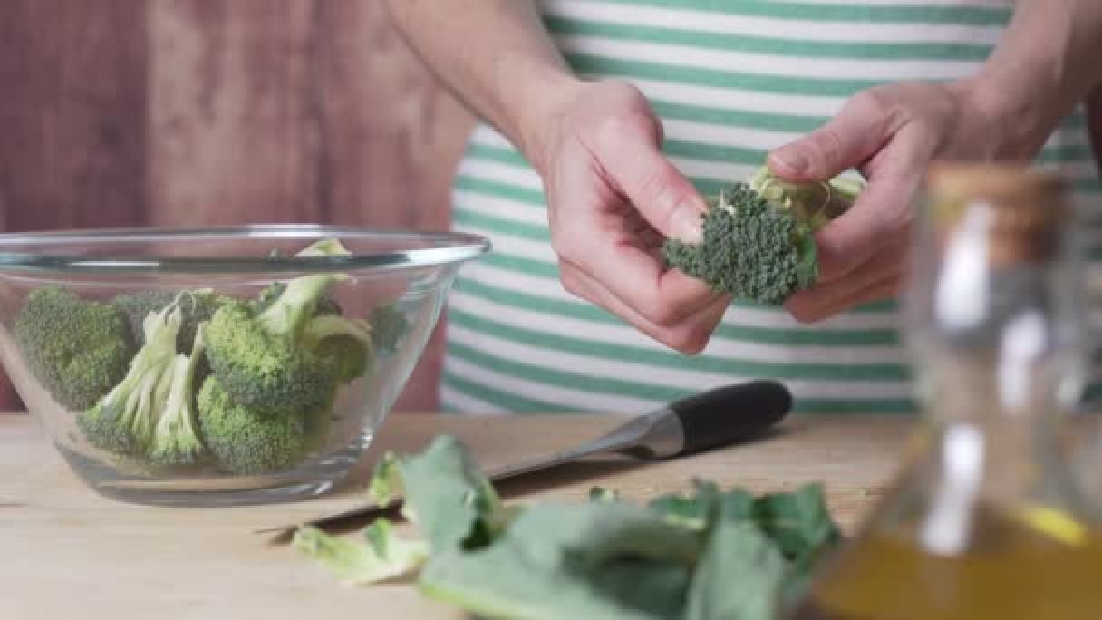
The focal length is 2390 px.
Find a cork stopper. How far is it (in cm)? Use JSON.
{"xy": [1001, 207], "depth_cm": 65.0}
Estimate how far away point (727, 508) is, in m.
0.833
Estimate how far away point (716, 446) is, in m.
1.183
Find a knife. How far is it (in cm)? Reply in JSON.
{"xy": [647, 435], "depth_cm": 113.1}
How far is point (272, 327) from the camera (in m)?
1.032
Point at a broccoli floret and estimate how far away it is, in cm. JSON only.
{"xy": [762, 236], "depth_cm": 107.6}
